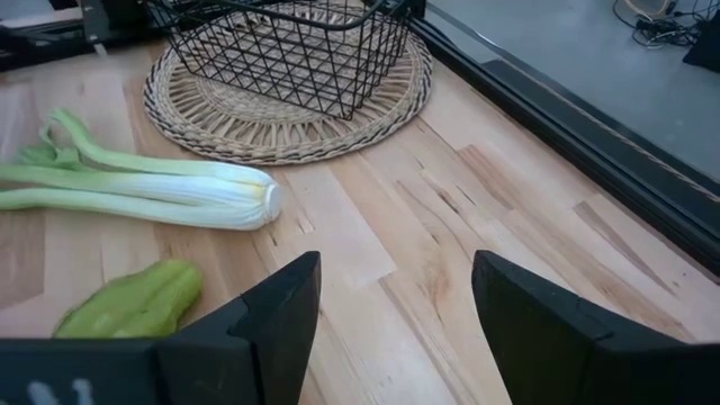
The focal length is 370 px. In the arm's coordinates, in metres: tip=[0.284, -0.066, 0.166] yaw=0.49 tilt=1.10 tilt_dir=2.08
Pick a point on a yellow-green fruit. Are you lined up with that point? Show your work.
Yellow-green fruit: at (138, 305)
Going straight down, the gripper lands: below the image
Gap right in the image ≈ -0.163 m
Gap up in the image ≈ 0.049 m
Image right, in the arm's axes = (cos(yaw), sin(yaw)) = (cos(0.49), sin(0.49)) = (0.882, 0.471)
Image up, in the arm's axes = (-sin(yaw), cos(yaw)) = (-0.471, 0.882)
Move = gap right × image right + gap up × image up = -0.163 × (0.882, 0.471) + 0.049 × (-0.471, 0.882) = (-0.167, -0.034) m
Goal = tip + move = (0.284, -0.066) + (-0.167, -0.034) = (0.117, -0.100) m
Length of the move = √((-0.167)² + (-0.034)²) = 0.170 m
Lined up (within 0.02 m)? 0.170 ≥ 0.02, so no
